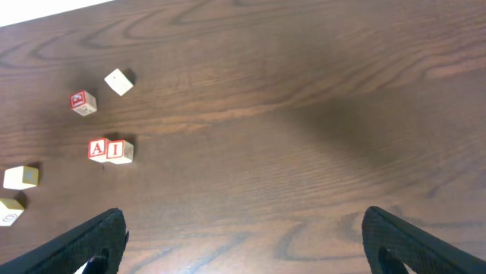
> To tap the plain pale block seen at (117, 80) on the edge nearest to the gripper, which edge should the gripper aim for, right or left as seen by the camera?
right
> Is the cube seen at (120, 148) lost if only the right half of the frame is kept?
yes
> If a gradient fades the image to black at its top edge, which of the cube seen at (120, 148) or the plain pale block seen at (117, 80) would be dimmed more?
the plain pale block
